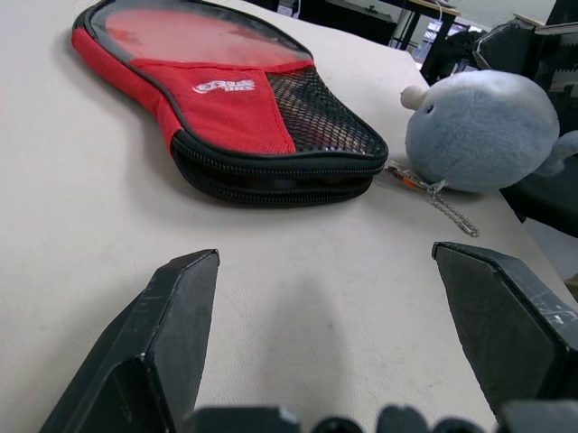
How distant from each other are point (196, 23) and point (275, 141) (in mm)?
188

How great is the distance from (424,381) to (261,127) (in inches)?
4.98

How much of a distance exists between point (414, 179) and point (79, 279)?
177mm

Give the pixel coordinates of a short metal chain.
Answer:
(443, 203)

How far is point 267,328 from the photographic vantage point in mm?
120

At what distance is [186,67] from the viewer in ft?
0.673

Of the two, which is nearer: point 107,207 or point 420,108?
point 107,207

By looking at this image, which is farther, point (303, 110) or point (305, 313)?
point (303, 110)

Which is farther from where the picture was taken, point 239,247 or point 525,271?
point 239,247

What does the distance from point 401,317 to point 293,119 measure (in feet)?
0.359

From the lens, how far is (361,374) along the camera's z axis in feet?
0.385

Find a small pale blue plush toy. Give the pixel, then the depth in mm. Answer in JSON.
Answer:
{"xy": [480, 130], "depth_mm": 181}

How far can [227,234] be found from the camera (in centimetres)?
14.6

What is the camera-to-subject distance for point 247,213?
6.22 inches

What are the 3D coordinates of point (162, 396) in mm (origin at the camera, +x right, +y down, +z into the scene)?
(-22, 31, 61)

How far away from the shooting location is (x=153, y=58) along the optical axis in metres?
0.207

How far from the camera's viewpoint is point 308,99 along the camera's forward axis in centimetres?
21.6

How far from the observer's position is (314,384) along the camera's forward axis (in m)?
0.110

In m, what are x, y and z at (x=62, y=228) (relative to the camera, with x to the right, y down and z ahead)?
(-0.081, 0.004, 0.126)
